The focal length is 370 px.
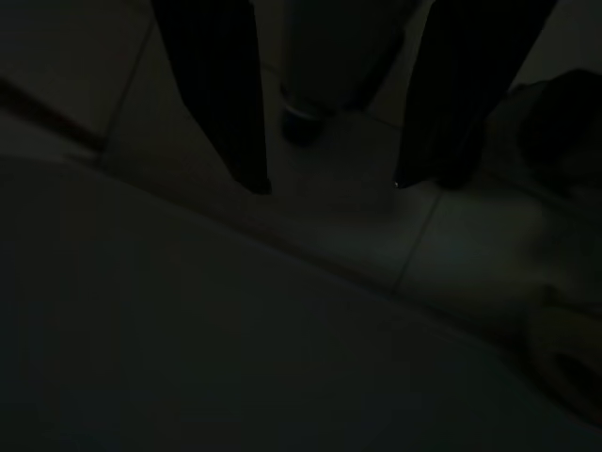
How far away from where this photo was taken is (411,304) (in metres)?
0.677

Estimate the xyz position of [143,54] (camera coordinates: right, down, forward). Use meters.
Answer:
(-0.278, -0.315, 0.653)

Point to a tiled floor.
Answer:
(471, 244)

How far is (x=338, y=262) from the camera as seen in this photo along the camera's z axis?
0.677m

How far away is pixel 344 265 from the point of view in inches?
26.68

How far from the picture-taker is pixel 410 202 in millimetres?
671

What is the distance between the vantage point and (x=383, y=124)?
0.655 meters

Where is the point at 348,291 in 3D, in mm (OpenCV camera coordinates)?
(76, 94, 597)

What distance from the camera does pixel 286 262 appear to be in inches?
24.39

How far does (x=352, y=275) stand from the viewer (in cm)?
67.9

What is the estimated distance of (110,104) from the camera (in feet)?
2.135
